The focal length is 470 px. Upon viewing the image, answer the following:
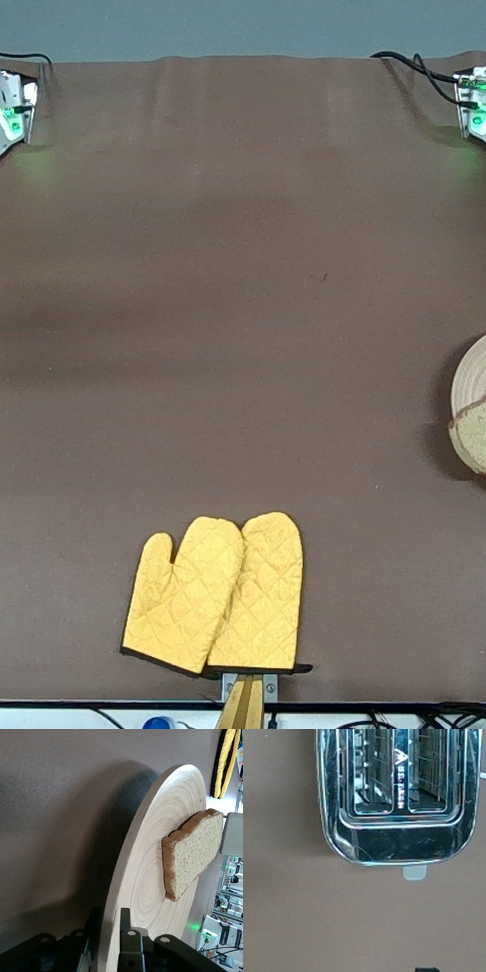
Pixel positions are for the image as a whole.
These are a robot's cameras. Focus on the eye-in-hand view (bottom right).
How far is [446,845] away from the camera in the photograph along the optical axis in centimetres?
47.6

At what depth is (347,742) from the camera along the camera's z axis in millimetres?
439

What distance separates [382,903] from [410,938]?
0.222 feet

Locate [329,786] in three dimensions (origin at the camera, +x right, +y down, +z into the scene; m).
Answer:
(-0.034, -0.061, 0.448)

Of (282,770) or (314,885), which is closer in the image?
(282,770)

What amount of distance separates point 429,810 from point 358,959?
30.5 centimetres

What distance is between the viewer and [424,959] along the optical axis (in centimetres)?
70.7

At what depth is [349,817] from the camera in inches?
18.06

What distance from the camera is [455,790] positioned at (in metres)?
0.468

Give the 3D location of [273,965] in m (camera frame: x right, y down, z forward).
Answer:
(-0.132, 0.163, 0.681)

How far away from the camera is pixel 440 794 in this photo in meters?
0.486

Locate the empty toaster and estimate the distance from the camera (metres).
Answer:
[402,768], 0.457 metres

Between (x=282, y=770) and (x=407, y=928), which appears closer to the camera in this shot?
(x=282, y=770)

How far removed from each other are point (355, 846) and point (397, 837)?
0.041 metres

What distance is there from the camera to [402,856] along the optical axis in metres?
0.476

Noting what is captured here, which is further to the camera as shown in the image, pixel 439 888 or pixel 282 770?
pixel 439 888

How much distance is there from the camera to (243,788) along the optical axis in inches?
24.04

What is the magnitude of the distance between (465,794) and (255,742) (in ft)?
0.933
